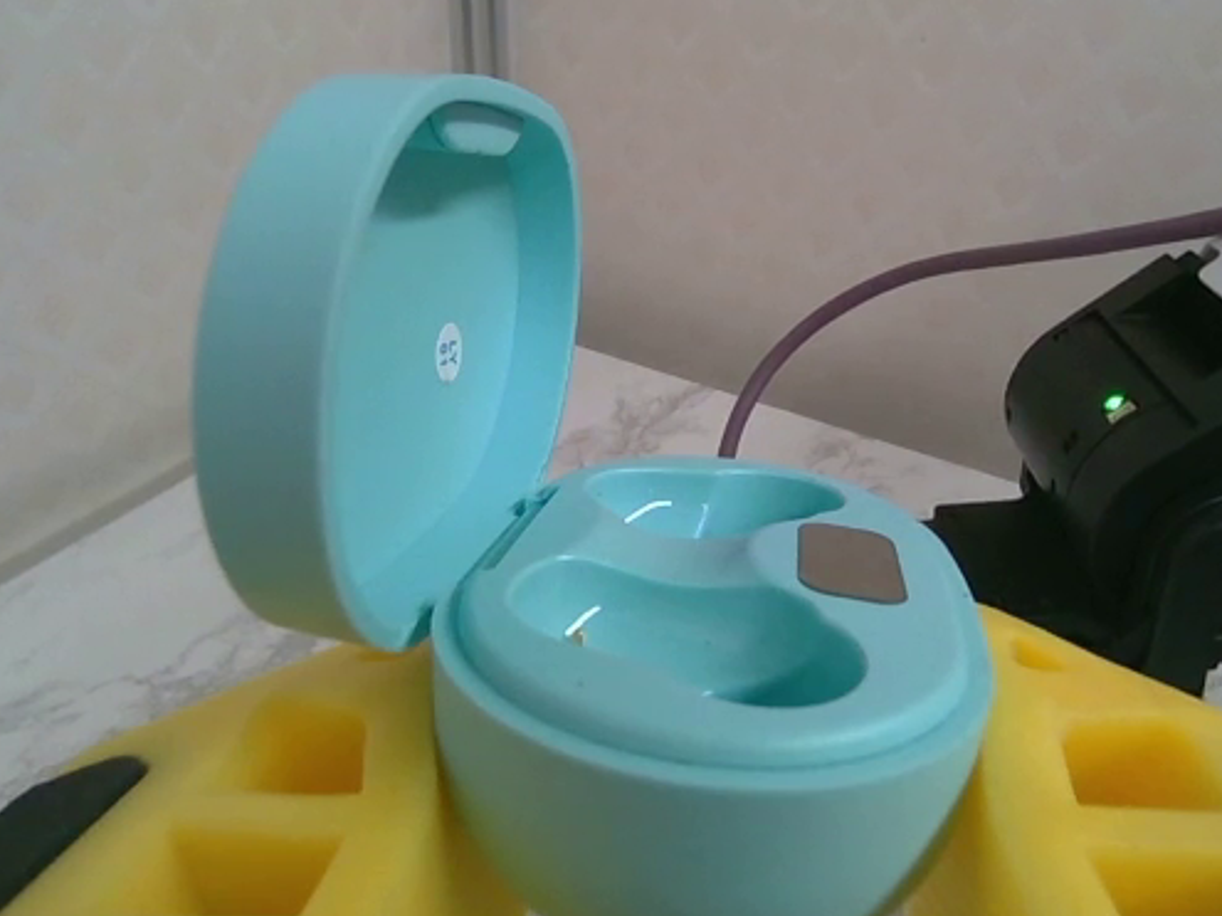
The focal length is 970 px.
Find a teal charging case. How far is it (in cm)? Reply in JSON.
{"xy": [648, 741], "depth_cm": 5.4}
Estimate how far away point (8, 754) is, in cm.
43.8
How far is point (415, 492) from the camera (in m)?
0.08
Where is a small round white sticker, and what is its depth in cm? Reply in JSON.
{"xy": [450, 344], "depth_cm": 8.9}
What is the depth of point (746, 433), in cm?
72.0
